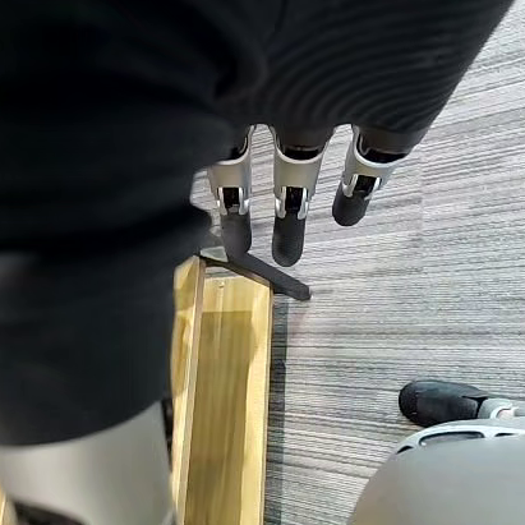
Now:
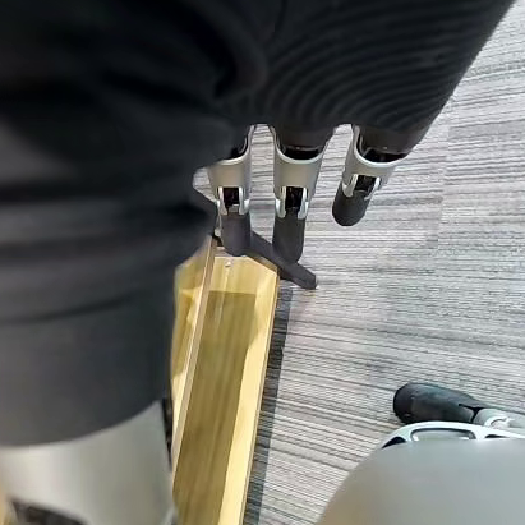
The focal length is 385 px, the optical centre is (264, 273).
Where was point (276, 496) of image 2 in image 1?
[295, 512]
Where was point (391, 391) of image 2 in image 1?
[395, 391]
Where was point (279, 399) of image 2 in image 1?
[286, 413]
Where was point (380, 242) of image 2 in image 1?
[367, 246]
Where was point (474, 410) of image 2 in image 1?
[478, 400]
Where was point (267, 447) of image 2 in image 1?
[280, 463]
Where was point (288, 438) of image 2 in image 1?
[300, 452]
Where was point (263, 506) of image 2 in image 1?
[283, 524]
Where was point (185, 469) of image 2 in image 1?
[199, 495]
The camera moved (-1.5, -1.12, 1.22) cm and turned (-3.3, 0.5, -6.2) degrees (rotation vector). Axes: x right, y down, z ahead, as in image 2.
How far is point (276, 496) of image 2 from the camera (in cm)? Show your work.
Same point in image 1: (295, 512)
Lens distortion: small
Without the rotation = (295, 512) rotated by (3.3, -0.5, 6.2) degrees = (267, 484)
Parallax in y = 484 - 496 = -12 px
Pixels from centre = 484 - 273 = 211 px
Depth = (focal length * move down - pixels from centre * move ahead) / parallax = (385 * (-1.12) - 211 * 1.22) / (-12) = (-431.2 - 257.42) / (-12) = -688.62 / (-12) = 57.4 cm
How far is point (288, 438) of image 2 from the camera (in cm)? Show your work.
Same point in image 1: (300, 452)
Lens distortion: small
Without the rotation = (300, 452) rotated by (3.3, -0.5, 6.2) degrees = (278, 428)
Parallax in x = 278 - 288 = -10 px
Pixels from centre = 278 - 264 = 14 px
Depth = (focal length * move right - pixels from centre * move ahead) / parallax = (385 * (-1.5) - 14 * 1.22) / (-10) = (-577.5 - 17.08) / (-10) = -594.58 / (-10) = 59.5 cm
